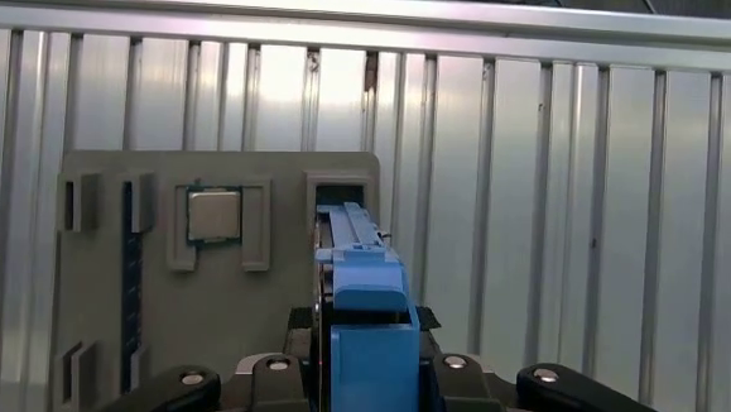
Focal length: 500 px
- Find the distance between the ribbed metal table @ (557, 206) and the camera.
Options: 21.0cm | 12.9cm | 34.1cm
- 34.1cm
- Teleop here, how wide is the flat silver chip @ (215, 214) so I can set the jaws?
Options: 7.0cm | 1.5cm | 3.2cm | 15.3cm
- 3.2cm
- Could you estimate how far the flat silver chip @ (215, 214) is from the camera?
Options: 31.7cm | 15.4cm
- 31.7cm
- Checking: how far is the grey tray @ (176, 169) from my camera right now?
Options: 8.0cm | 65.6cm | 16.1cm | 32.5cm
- 32.5cm
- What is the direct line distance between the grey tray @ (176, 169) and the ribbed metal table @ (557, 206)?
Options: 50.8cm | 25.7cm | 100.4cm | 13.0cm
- 25.7cm
